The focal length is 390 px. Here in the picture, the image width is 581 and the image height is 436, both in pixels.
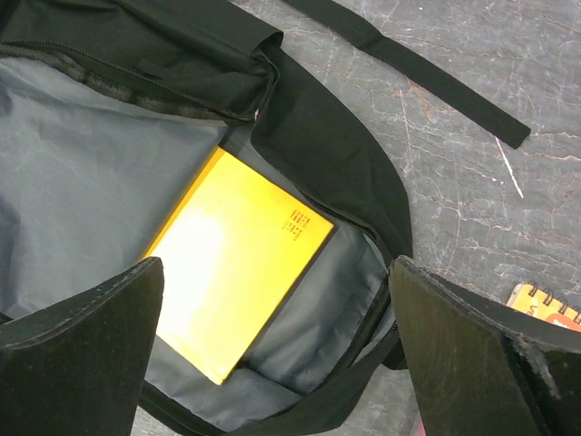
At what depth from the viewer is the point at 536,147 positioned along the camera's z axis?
0.353 m

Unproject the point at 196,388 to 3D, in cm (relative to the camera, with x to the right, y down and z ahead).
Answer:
(-7.1, 12.8, 29.1)

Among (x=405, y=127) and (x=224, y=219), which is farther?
(x=405, y=127)

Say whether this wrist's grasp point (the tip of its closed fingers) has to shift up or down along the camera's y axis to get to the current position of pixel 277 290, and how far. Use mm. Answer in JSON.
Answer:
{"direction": "down", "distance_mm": 38}

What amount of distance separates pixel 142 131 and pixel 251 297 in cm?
14.8

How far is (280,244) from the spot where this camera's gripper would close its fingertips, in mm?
157

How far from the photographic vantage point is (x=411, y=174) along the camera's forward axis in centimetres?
35.0

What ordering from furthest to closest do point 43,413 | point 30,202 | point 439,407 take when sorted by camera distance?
point 30,202
point 439,407
point 43,413

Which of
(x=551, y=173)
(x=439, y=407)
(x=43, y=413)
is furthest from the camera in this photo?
(x=551, y=173)

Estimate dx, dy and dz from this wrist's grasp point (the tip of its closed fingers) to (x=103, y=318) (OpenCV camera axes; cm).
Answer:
(-4.1, 0.8, -5.4)

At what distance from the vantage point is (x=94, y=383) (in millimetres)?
92

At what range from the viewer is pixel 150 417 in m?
0.308

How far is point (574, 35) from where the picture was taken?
14.87 inches

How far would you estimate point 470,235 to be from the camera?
337mm

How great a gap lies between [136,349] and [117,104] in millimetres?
196

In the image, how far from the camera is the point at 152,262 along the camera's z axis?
13.6 cm

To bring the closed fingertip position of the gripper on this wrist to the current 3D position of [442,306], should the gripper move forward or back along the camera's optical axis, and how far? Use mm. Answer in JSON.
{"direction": "back", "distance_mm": 48}

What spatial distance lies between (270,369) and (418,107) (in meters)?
0.264

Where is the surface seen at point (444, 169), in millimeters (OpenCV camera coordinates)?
(136, -43, 350)

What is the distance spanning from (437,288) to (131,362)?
91 mm

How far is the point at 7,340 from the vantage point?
0.071 m

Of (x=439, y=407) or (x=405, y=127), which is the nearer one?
(x=439, y=407)

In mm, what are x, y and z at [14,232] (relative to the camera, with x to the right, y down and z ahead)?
(-195, 10, 270)

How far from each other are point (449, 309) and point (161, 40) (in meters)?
0.317

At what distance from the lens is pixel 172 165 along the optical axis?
0.296 metres

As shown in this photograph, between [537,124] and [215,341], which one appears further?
[537,124]

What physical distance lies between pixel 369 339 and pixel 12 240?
0.270 metres
